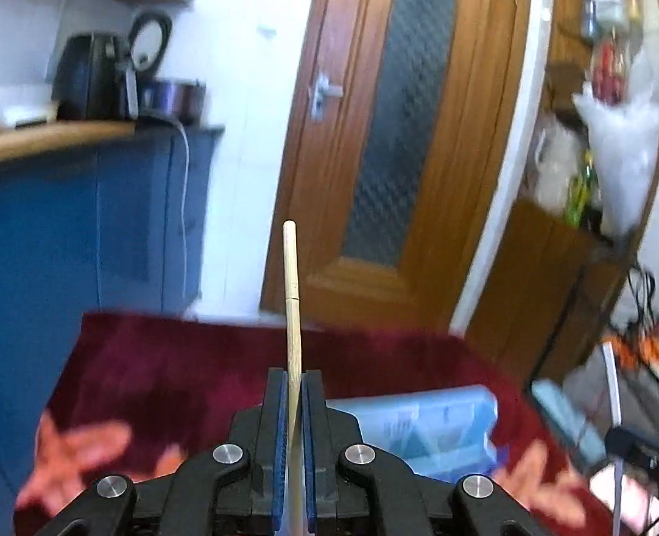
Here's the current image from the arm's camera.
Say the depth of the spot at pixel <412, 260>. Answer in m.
About 1.56 m.

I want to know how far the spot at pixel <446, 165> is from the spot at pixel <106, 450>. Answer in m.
About 1.44 m.

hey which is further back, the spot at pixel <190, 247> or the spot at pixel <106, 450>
The spot at pixel <190, 247>.

